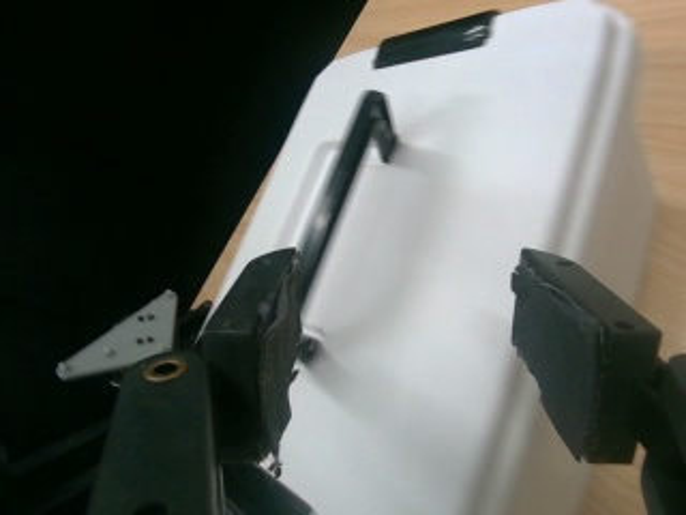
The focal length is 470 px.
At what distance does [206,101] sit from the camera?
46.52 inches

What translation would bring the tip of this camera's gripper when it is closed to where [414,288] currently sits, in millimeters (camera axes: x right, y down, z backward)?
(14, 6, -74)

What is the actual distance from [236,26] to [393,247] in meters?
1.164

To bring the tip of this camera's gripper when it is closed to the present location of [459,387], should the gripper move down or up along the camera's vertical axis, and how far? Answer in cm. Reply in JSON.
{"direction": "down", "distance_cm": 3.8}

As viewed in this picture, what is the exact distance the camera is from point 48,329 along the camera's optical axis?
1075 millimetres

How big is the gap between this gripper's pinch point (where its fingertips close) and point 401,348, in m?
0.073

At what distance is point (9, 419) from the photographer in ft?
3.509

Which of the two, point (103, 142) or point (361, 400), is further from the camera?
point (103, 142)

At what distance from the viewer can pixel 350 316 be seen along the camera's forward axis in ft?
0.663

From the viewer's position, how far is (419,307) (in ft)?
0.592

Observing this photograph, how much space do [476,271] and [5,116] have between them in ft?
3.663

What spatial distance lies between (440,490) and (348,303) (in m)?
0.084

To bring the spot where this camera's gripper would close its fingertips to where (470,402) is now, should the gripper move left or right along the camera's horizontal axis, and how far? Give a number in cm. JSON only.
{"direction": "right", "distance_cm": 2.8}

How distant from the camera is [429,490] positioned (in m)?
0.151

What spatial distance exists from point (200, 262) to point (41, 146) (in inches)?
17.00

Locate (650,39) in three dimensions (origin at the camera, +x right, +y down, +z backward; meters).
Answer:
(0.209, -0.148, -0.302)

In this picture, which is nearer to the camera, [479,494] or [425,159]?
[479,494]

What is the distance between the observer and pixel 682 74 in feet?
0.917

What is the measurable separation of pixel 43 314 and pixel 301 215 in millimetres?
1031

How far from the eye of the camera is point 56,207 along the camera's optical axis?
3.432 feet

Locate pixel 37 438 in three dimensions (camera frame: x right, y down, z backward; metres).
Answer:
(-0.700, 0.417, -1.104)

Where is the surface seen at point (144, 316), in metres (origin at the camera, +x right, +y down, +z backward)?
(-0.149, 0.045, -0.359)

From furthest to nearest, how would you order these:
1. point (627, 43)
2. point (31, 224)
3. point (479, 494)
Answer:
point (31, 224), point (627, 43), point (479, 494)

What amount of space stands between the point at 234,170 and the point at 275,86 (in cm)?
25.3

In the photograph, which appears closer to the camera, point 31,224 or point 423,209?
point 423,209

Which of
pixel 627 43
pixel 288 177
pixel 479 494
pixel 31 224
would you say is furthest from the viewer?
pixel 31 224

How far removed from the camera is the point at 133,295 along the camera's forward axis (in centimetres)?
116.6
